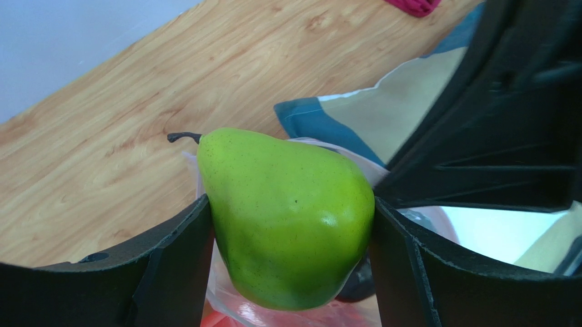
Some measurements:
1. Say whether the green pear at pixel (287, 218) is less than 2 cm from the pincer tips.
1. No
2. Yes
1.
